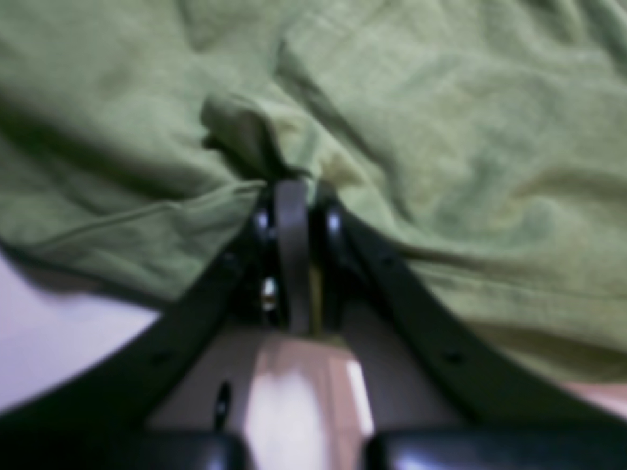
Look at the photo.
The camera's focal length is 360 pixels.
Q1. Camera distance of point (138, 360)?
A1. 6cm

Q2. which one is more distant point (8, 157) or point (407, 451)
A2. point (8, 157)

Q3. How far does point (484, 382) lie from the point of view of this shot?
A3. 5cm

